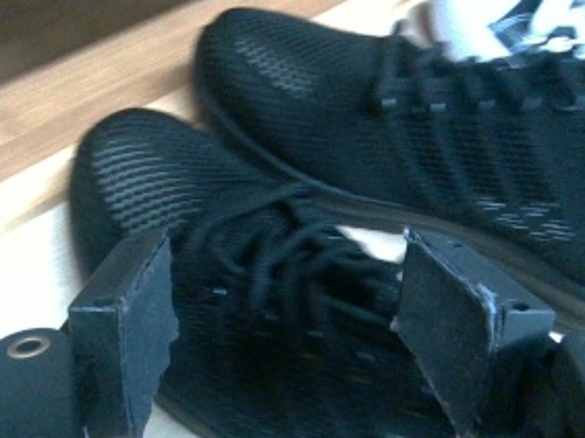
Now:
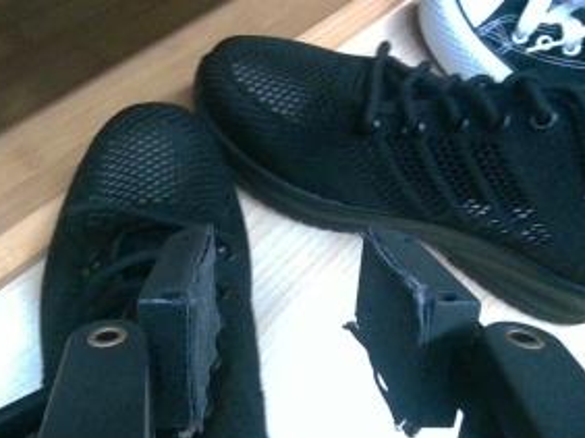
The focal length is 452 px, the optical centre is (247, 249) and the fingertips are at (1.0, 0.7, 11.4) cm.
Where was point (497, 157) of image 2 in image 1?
[521, 142]
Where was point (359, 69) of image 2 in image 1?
[370, 47]
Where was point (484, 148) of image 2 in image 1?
[506, 132]
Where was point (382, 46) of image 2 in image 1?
[394, 27]
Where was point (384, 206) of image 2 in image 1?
[391, 196]
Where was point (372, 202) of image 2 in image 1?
[378, 191]
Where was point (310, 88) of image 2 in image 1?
[318, 63]
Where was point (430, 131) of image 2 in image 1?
[449, 112]
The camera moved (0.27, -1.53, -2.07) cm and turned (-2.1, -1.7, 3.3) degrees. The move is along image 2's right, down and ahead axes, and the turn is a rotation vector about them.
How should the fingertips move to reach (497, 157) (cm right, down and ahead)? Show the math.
Match in image 1: (521, 142)
Lens distortion: small
Without the rotation = (521, 142) rotated by (2.1, 1.7, -3.3) degrees = (535, 106)
Shift in y = 106 - 157 = -51 px
Pixels from centre = 106 - 249 = -143 px
Depth = (focal length × move down - pixels from centre × move ahead) / shift = (452 × (-1.53) - (-143) × (-2.07)) / (-51) = (-691.56 - 296.01) / (-51) = -987.57 / (-51) = 19.4 cm
Right of the camera ≈ 10.9 cm
Down from the camera ≈ -4.0 cm
From the fingertips = (right, down, depth) - fingertips = (10.9, -4.0, 19.4) - (1.0, 0.7, 11.4) = (9.9, -4.7, 8.0) cm
Between the fingers? no
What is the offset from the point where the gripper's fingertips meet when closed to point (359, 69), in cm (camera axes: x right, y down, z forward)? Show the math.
Match in image 1: (370, 47)
Lens distortion: small
Without the rotation = (370, 47) rotated by (2.1, 1.7, -3.3) degrees = (374, 18)
Shift in y = 18 - 69 = -51 px
Pixels from centre = 18 - 249 = -231 px
Depth = (focal length × move down - pixels from centre × move ahead) / shift = (452 × (-1.53) - (-231) × (-2.07)) / (-51) = (-691.56 - 478.17) / (-51) = -1169.73 / (-51) = 22.9 cm
Right of the camera = (x - centre x) × depth / focal length = (359 - 247) × 22.9 / 452 = 5.7 cm
Down from the camera = (y - centre y) × depth / focal length = (69 - 249) × 22.9 / 452 = -9.1 cm
From the fingertips = (right, down, depth) - fingertips = (5.7, -9.1, 22.9) - (1.0, 0.7, 11.4) = (4.7, -9.8, 11.5) cm
Between the fingers? no
